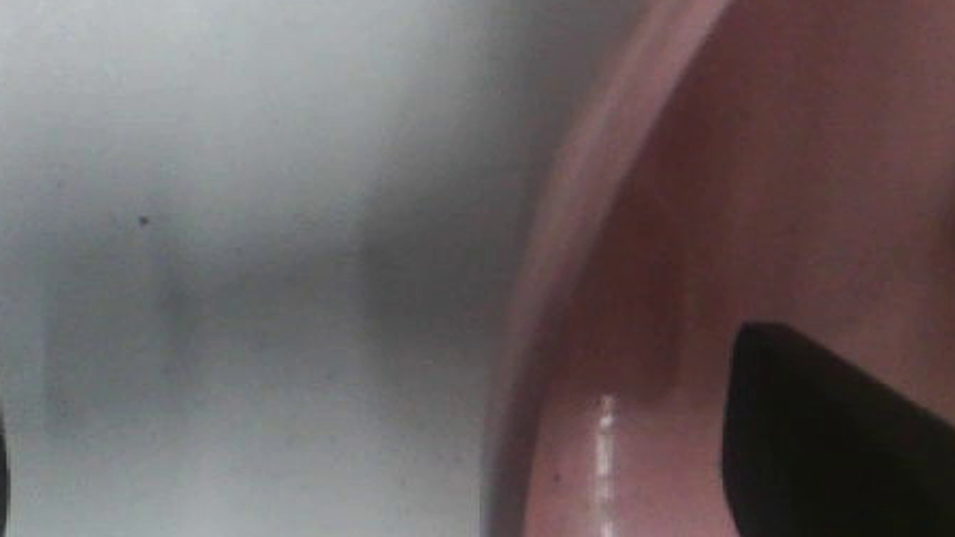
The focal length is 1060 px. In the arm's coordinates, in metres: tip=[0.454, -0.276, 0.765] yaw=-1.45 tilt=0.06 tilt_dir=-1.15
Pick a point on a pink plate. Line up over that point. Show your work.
Pink plate: pixel (860, 92)
Where the gripper would land: (345, 387)
Offset right in the image ≈ 0.056 m
Offset up in the image ≈ 0.037 m
Image right, in the arm's axes = (cos(yaw), sin(yaw)) = (cos(-1.45), sin(-1.45)) = (0.121, -0.993)
Image up, in the arm's axes = (-sin(yaw), cos(yaw)) = (0.993, 0.121)
Move = offset right × image right + offset up × image up = 0.056 × (0.121, -0.993) + 0.037 × (0.993, 0.121) = (0.044, -0.051) m
New position = tip + move = (0.454, -0.276) + (0.044, -0.051) = (0.498, -0.327) m
Length of the move = √(0.044² + (-0.051)²) = 0.067 m
Lined up to begin with (within 0.02 m)? 0.067 ≥ 0.02, so no
